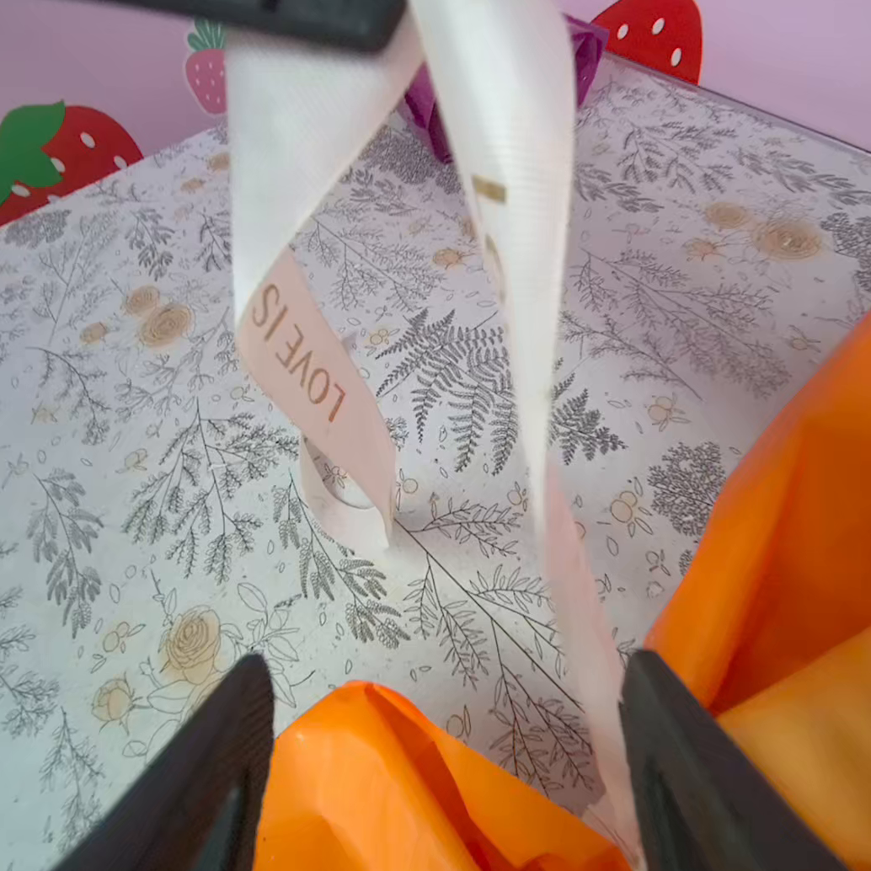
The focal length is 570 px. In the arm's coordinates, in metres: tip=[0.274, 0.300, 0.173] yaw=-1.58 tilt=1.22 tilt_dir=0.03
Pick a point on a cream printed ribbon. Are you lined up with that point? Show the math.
Cream printed ribbon: at (313, 101)
Going straight down, the gripper lands at: (476, 787)
Error right in the image ≈ -0.011 m
Error up in the image ≈ 0.056 m
Image right, in the arm's axes = (cos(yaw), sin(yaw)) = (cos(-1.58), sin(-1.58)) = (-0.009, -1.000)
Image up, in the arm's axes = (-sin(yaw), cos(yaw)) = (1.000, -0.009)
Move = error right · image right + error up · image up = -0.011 · (-0.009, -1.000) + 0.056 · (1.000, -0.009) = (0.056, 0.010) m
Target = tip + move = (0.274, 0.300) + (0.056, 0.010) = (0.330, 0.310) m
Length of the move = √(0.056² + 0.010²) = 0.057 m
Lined up (within 0.02 m)? 0.057 ≥ 0.02, so no
